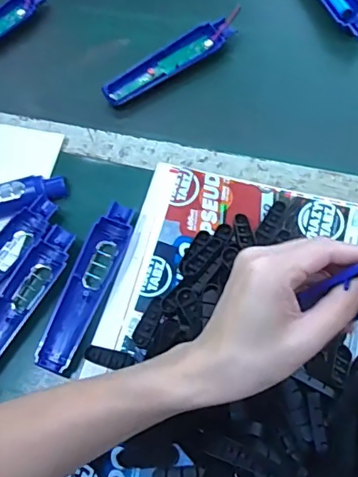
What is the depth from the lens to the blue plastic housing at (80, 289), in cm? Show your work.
Opposite edges: (125, 206), (44, 369)
Actual size across the line of sight ≈ 17.5 cm
Size in the image = sqrt((125 - 44)^2 + (369 - 206)^2) = 182 px
Focal length ≈ 500 px
Depth = focal length * actual size / size in the image = 500 * 17.5 / 182 = 48.1 cm
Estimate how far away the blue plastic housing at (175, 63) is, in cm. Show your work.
Opposite edges: (104, 97), (232, 27)
Actual size across the line of sight ≈ 17.2 cm
Size in the image = sqrt((232 - 104)^2 + (97 - 27)^2) = 146 px
Depth = focal length * actual size / size in the image = 500 * 17.2 / 146 = 58.9 cm
